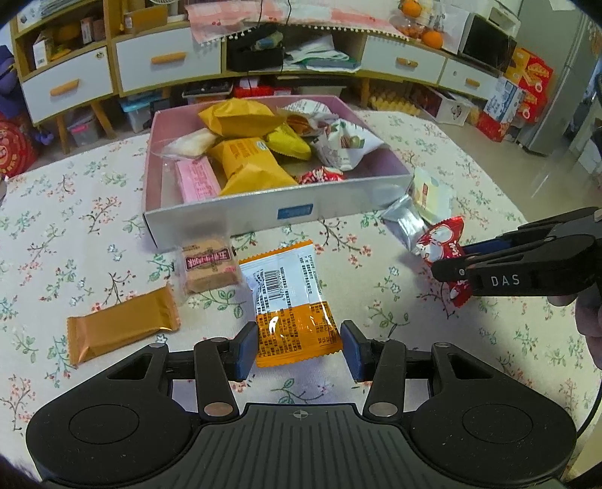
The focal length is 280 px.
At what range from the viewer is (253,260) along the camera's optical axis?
0.169 metres

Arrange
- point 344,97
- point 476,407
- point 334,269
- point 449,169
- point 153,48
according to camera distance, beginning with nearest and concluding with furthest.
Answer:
point 476,407
point 334,269
point 449,169
point 153,48
point 344,97

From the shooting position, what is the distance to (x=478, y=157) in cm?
112.9

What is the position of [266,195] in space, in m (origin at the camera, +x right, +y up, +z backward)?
(-0.028, 0.050, -0.215)

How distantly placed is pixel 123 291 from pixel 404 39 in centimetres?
127.1

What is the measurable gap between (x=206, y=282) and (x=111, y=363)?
0.331ft

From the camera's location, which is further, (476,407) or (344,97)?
(344,97)

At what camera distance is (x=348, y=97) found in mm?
1172

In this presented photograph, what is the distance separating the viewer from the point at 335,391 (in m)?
0.174

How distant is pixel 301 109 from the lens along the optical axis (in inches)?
11.93

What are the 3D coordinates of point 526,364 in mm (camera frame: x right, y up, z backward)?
(220, -103, -196)

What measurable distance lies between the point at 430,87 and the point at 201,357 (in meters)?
1.624

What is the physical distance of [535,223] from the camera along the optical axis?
0.588 ft

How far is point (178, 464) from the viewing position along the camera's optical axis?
40mm

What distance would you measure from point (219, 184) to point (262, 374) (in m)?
0.176

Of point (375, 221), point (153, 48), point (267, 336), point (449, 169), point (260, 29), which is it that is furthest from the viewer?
point (260, 29)

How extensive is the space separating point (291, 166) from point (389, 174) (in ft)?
0.361

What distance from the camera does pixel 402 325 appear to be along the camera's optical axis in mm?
209

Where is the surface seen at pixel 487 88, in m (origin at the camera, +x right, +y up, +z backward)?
(1.062, 0.982, -1.118)

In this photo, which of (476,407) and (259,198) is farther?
(259,198)

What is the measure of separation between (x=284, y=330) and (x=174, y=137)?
12.12 inches

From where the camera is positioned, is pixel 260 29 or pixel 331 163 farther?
pixel 260 29

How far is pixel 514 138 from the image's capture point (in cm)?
137.4
